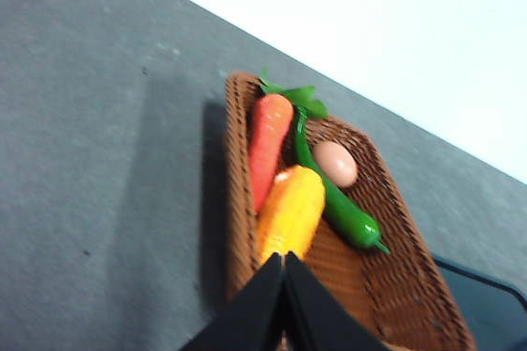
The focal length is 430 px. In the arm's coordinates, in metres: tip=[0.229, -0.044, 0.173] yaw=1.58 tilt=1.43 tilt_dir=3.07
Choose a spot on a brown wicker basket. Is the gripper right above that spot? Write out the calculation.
Brown wicker basket: pixel (404, 311)
Going straight down, the gripper lands: below the image
Error right in the image ≈ 0.186 m
Error up in the image ≈ 0.152 m
Image right, in the arm's axes = (cos(yaw), sin(yaw)) = (cos(1.58), sin(1.58)) = (-0.009, 1.000)
Image up, in the arm's axes = (-sin(yaw), cos(yaw)) = (-1.000, -0.009)
Move = error right × image right + error up × image up = 0.186 × (-0.009, 1.000) + 0.152 × (-1.000, -0.009) = (-0.154, 0.185) m
New position = tip + move = (0.229, -0.044) + (-0.154, 0.185) = (0.075, 0.141) m
Distance to move = √((-0.154)² + 0.185²) = 0.241 m
Lined up (within 0.02 m)? 0.241 ≥ 0.02, so no
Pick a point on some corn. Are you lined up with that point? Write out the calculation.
Corn: pixel (291, 212)
Going straight down, the gripper lands: below the image
Error right in the image ≈ 0.059 m
Error up in the image ≈ 0.165 m
Image right, in the arm's axes = (cos(yaw), sin(yaw)) = (cos(1.58), sin(1.58)) = (-0.009, 1.000)
Image up, in the arm's axes = (-sin(yaw), cos(yaw)) = (-1.000, -0.009)
Move = error right × image right + error up × image up = 0.059 × (-0.009, 1.000) + 0.165 × (-1.000, -0.009) = (-0.166, 0.058) m
New position = tip + move = (0.229, -0.044) + (-0.166, 0.058) = (0.063, 0.014) m
Distance to move = √((-0.166)² + 0.058²) = 0.176 m
Lined up (within 0.02 m)? 0.176 ≥ 0.02, so no
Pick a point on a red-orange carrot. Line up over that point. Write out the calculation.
Red-orange carrot: pixel (267, 147)
Going straight down, the gripper lands: below the image
Error right in the image ≈ 0.036 m
Error up in the image ≈ 0.249 m
Image right, in the arm's axes = (cos(yaw), sin(yaw)) = (cos(1.58), sin(1.58)) = (-0.009, 1.000)
Image up, in the arm's axes = (-sin(yaw), cos(yaw)) = (-1.000, -0.009)
Move = error right × image right + error up × image up = 0.036 × (-0.009, 1.000) + 0.249 × (-1.000, -0.009) = (-0.249, 0.034) m
New position = tip + move = (0.229, -0.044) + (-0.249, 0.034) = (-0.020, -0.010) m
Distance to move = √((-0.249)² + 0.034²) = 0.251 m
Already lined up (within 0.02 m)? 0.251 ≥ 0.02, so no
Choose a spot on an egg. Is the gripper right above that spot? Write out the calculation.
Egg: pixel (335, 163)
Going straight down, the gripper lands: below the image
Error right in the image ≈ 0.122 m
Error up in the image ≈ 0.304 m
Image right, in the arm's axes = (cos(yaw), sin(yaw)) = (cos(1.58), sin(1.58)) = (-0.009, 1.000)
Image up, in the arm's axes = (-sin(yaw), cos(yaw)) = (-1.000, -0.009)
Move = error right × image right + error up × image up = 0.122 × (-0.009, 1.000) + 0.304 × (-1.000, -0.009) = (-0.305, 0.119) m
New position = tip + move = (0.229, -0.044) + (-0.305, 0.119) = (-0.076, 0.075) m
Distance to move = √((-0.305)² + 0.119²) = 0.327 m
Lined up (within 0.02 m)? 0.327 ≥ 0.02, so no
